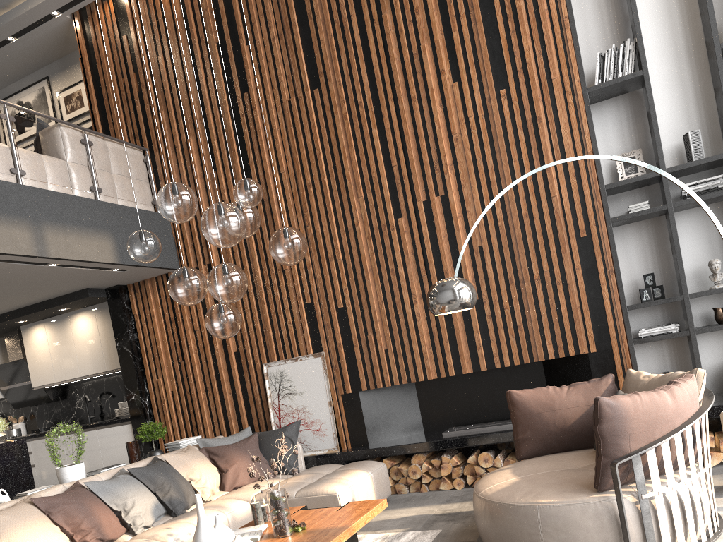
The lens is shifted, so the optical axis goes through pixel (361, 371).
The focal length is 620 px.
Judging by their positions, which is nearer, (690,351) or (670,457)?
(670,457)

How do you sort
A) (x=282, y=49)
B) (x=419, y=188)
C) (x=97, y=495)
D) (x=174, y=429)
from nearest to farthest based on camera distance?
(x=97, y=495) → (x=419, y=188) → (x=282, y=49) → (x=174, y=429)

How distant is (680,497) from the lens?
10.6 ft

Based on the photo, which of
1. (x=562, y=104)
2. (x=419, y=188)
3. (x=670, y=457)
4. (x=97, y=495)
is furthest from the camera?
(x=419, y=188)

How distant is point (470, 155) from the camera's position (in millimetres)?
5383

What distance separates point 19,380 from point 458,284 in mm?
6767

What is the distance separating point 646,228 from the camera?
5352mm

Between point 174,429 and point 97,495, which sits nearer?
point 97,495

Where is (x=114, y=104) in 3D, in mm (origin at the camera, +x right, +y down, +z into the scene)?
(-2752, -2977, 6892)

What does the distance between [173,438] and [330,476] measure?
2.59 m

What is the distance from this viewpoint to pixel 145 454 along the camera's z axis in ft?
23.0

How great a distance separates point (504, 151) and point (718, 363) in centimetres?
256

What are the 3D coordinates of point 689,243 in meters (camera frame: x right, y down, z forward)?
(2.78, -1.08, 5.23)

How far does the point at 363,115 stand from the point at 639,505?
424cm

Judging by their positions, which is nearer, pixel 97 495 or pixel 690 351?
pixel 97 495

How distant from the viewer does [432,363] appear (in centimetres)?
571

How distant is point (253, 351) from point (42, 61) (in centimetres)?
485

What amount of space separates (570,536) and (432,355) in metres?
2.71

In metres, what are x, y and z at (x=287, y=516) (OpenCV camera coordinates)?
(-0.44, 0.86, 3.67)

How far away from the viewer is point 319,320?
6121 millimetres

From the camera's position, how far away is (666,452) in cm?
317

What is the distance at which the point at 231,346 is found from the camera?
6.55 metres

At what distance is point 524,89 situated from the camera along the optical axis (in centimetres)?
517
